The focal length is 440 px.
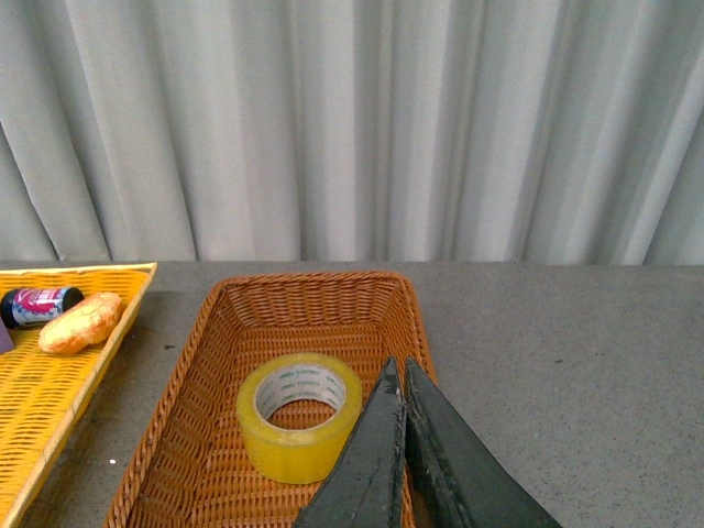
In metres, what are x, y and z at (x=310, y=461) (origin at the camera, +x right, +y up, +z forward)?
(-0.033, -0.153, 0.348)

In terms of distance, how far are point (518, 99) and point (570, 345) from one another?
33.8cm

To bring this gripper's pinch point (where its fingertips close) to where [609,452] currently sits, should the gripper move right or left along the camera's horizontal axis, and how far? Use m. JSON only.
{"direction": "right", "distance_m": 0.233}

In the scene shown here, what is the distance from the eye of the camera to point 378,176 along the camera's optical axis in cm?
67.8

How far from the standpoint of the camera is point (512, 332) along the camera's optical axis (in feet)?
1.84

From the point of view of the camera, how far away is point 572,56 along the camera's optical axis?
59.5cm

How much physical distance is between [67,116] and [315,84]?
36.1cm

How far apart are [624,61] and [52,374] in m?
0.79

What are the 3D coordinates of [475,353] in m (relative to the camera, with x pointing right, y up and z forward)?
(0.148, -0.101, 0.524)

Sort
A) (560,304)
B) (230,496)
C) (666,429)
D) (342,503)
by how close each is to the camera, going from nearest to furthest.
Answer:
(342,503) → (230,496) → (666,429) → (560,304)

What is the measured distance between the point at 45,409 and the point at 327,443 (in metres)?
0.31

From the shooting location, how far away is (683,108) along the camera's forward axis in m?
0.58

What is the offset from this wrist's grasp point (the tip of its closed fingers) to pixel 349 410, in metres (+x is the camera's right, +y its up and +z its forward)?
(-0.011, -0.097, 0.268)

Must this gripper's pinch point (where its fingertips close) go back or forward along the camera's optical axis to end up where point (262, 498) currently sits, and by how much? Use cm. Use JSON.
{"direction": "forward", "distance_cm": 25.2}

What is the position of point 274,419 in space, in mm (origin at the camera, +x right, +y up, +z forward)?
(-76, -147, 427)

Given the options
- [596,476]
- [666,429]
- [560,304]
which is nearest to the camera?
[596,476]

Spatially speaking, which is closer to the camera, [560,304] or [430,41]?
[430,41]

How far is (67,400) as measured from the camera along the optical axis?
0.45 metres

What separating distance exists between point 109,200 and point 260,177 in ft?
0.82

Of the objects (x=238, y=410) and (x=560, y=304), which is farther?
(x=560, y=304)

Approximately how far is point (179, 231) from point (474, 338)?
0.47m

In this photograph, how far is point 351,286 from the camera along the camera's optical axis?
0.55m

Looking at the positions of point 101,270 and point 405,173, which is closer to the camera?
point 101,270

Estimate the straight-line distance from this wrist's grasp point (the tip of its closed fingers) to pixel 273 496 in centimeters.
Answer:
31.0

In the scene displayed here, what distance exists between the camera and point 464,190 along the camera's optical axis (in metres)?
0.69

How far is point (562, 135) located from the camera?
0.65 meters

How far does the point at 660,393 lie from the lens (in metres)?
0.47
